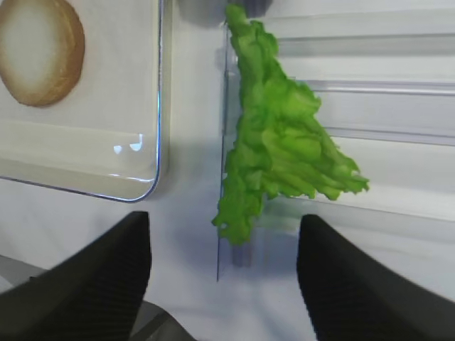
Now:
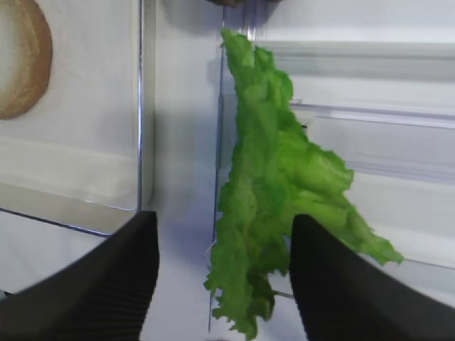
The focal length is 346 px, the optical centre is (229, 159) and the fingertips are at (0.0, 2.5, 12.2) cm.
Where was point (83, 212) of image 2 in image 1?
[108, 184]
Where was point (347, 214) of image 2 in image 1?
[320, 140]
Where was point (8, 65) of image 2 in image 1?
[48, 58]
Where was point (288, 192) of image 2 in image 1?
[276, 131]
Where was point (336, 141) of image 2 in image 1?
[325, 113]
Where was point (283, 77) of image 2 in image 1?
[270, 38]
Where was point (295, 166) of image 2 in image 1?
[280, 106]
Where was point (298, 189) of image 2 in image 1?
[283, 126]
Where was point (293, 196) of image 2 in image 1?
[280, 135]
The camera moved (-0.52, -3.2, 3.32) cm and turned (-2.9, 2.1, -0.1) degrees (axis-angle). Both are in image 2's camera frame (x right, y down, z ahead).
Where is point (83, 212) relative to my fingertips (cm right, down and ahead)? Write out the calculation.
Same point in image 1: (108, 184)
Lens distortion: small
With the camera's turn undone = (108, 184) rotated by (2.9, -2.1, 0.1) degrees = (94, 166)
Shift in y = 166 - 212 = -46 px
Pixels from centre = 166 - 159 = 7 px
Depth = (focal length * move down - pixels from centre * move ahead) / shift = (346 * (-3.2) - 7 * 3.32) / (-46) = (-1107.2 - 23.24) / (-46) = -1130.44 / (-46) = 24.6 cm
Right of the camera = (x - centre x) * depth / focal length = (83 - 229) * 24.6 / 346 = -10.4 cm
Down from the camera = (y - centre y) * depth / focal length = (212 - 159) * 24.6 / 346 = 3.8 cm
From the fingertips = (right, down, depth) - fingertips = (-10.4, 3.8, 24.6) - (0.0, 2.5, 12.2) = (-10.4, 1.3, 12.4) cm
Would closing now pinch that exact spot? no
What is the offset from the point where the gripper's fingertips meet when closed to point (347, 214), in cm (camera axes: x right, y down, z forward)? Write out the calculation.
Same point in image 1: (320, 140)
Lens distortion: small
With the camera's turn undone = (320, 140) rotated by (2.9, -2.1, 0.1) degrees = (307, 123)
Shift in y = 123 - 214 = -91 px
Pixels from centre = 123 - 159 = -36 px
Depth = (focal length * move down - pixels from centre * move ahead) / shift = (346 * (-3.2) - (-36) * 3.32) / (-91) = (-1107.2 - (-119.52)) / (-91) = -987.68 / (-91) = 10.9 cm
Right of the camera = (x - centre x) * depth / focal length = (347 - 229) * 10.9 / 346 = 3.7 cm
Down from the camera = (y - centre y) * depth / focal length = (214 - 159) * 10.9 / 346 = 1.7 cm
From the fingertips = (right, down, depth) - fingertips = (3.7, 1.7, 10.9) - (0.0, 2.5, 12.2) = (3.7, -0.8, -1.3) cm
Would closing now pinch that exact spot? maybe
